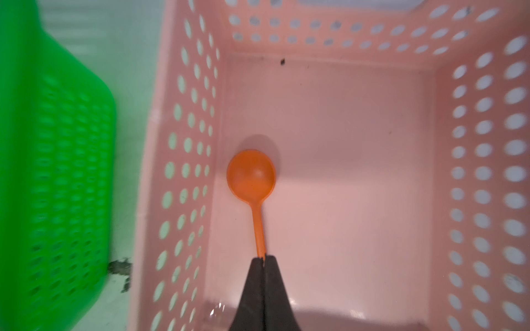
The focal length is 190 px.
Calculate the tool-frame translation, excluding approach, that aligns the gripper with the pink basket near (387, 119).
Right by 4.5 inches, up by 1.7 inches.
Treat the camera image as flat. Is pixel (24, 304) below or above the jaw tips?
Below.
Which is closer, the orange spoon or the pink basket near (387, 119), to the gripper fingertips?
The orange spoon.
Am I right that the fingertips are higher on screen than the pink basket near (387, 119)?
No.
